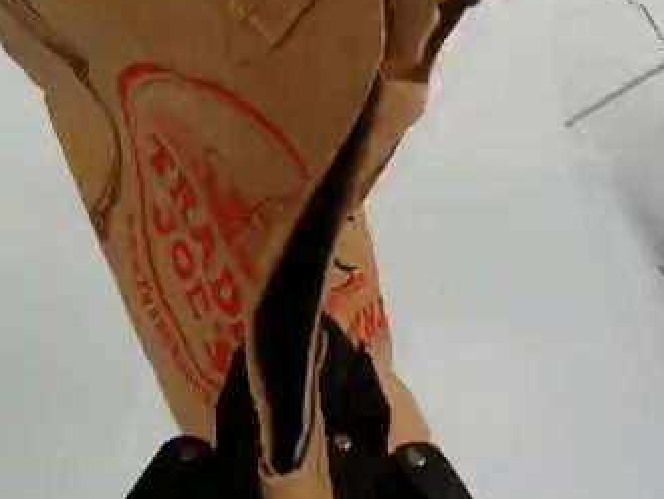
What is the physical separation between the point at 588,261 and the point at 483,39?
0.870 metres

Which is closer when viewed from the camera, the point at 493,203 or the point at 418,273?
the point at 418,273

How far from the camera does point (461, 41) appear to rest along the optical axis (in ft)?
5.439

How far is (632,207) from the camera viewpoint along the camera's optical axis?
150.4cm

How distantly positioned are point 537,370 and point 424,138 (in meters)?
0.678

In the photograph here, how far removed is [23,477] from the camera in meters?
0.755

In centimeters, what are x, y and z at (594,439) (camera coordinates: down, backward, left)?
(41.5, -108.1, -57.2)

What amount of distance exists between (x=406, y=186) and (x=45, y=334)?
903 millimetres

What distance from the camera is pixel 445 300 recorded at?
114.5cm

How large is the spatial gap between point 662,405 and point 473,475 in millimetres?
552

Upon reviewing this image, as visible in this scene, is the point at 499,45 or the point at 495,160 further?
the point at 499,45

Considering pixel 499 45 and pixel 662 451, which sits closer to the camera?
pixel 662 451

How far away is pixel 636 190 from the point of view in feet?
5.082

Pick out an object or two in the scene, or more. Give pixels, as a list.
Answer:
- bag (223, 51)

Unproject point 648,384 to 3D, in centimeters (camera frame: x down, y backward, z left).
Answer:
(32.5, -119.5, -75.9)

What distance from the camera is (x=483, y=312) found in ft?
3.800

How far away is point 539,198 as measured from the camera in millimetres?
1402

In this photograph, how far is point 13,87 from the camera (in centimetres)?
108.3
